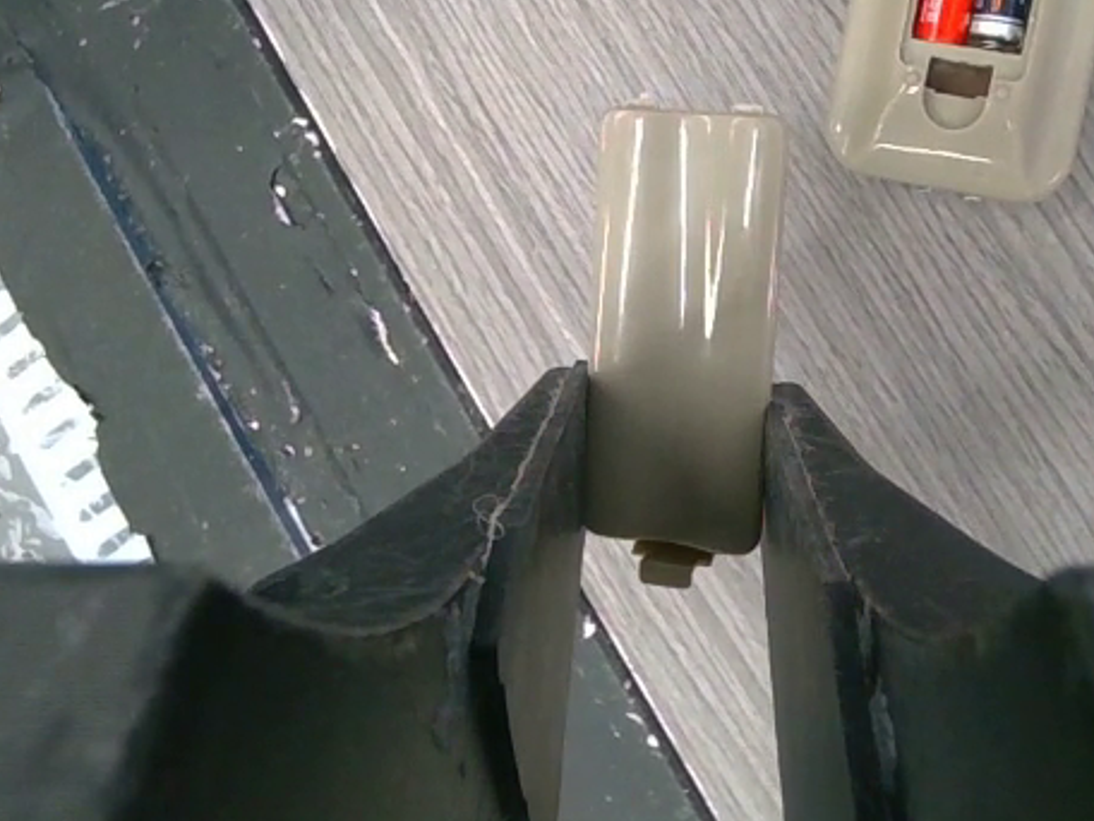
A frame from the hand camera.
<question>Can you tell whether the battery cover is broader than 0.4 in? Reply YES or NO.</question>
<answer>YES</answer>
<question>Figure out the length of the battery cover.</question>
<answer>2.1 in</answer>
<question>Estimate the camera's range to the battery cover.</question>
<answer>5.2 in</answer>
